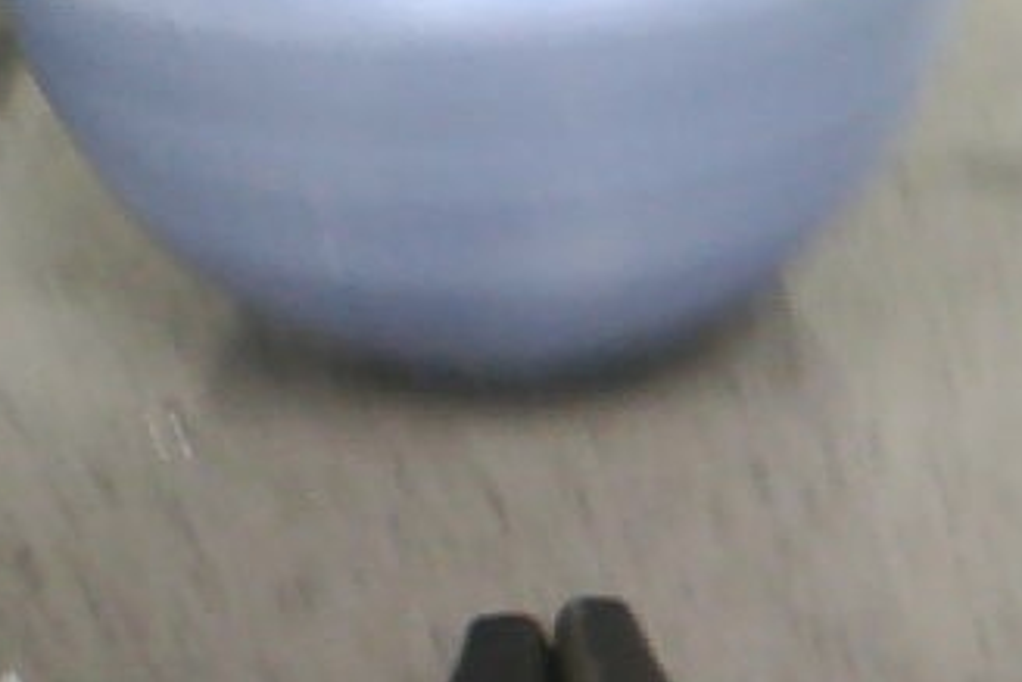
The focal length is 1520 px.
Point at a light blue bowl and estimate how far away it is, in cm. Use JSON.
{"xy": [481, 35], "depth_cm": 16.6}
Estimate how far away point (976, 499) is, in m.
0.21
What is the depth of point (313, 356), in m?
0.25
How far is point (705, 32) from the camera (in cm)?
17.2
